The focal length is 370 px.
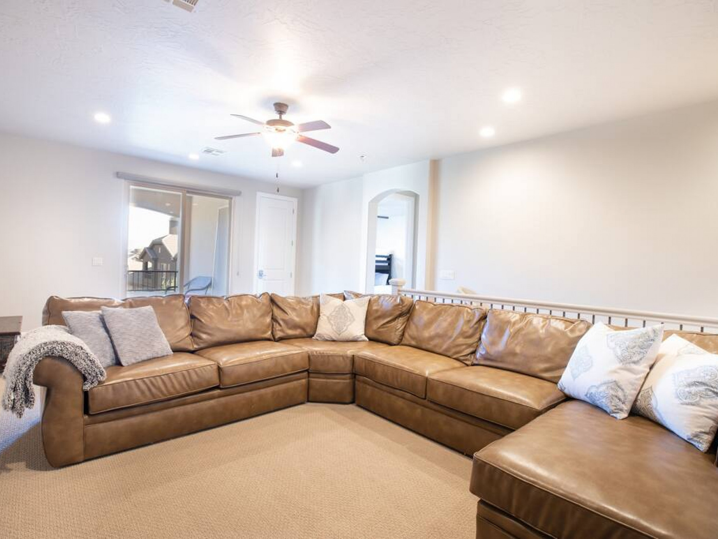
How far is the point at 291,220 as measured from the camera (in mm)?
7374

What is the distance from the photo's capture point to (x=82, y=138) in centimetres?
466

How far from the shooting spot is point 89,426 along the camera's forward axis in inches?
85.5

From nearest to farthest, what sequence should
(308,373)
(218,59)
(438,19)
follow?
(438,19) → (218,59) → (308,373)

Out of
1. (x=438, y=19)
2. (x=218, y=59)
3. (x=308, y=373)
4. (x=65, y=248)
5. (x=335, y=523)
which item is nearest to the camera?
(x=335, y=523)

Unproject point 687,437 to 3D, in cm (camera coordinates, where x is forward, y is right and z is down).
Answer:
(153, 137, 70)

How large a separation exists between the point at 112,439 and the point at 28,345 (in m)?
0.72

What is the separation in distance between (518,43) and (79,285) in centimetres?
583

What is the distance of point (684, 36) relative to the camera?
2.18m

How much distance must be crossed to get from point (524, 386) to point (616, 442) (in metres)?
0.72

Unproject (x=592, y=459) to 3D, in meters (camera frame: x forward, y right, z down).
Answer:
(1.39, 0.88, 0.72)

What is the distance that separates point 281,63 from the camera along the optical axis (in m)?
2.68

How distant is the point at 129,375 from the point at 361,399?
1.71 m

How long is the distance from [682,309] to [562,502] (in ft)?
9.55

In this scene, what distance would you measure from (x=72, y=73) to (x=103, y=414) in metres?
2.61

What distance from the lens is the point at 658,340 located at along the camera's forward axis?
6.09 feet

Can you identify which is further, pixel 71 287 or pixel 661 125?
pixel 71 287

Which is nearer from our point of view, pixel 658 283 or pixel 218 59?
pixel 218 59

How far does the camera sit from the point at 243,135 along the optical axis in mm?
3347

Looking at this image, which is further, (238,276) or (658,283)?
(238,276)

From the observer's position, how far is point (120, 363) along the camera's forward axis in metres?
2.51

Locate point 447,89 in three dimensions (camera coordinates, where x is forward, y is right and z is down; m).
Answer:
(2.99, 0.72, -1.46)

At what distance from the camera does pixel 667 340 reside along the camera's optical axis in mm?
2037
